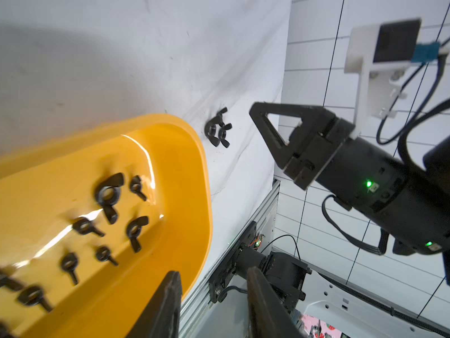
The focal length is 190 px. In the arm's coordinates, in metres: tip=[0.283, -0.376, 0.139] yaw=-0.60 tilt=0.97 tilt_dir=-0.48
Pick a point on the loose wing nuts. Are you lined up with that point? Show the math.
Loose wing nuts: pixel (211, 128)
Where the gripper would land if it went straight down: (99, 208)
Gap right in the image ≈ 0.167 m
Gap up in the image ≈ 0.033 m
Image right, in the arm's axes = (cos(yaw), sin(yaw)) = (cos(-0.60), sin(-0.60)) = (0.825, -0.565)
Image up, in the arm's axes = (-sin(yaw), cos(yaw)) = (0.565, 0.825)
Move = gap right · image right + gap up · image up = 0.167 · (0.825, -0.565) + 0.033 · (0.565, 0.825) = (0.156, -0.067) m
Target = tip + move = (0.283, -0.376) + (0.156, -0.067) = (0.439, -0.443) m
Distance to move = √(0.156² + (-0.067)²) = 0.170 m
Lined up (within 0.02 m)? 0.170 ≥ 0.02, so no
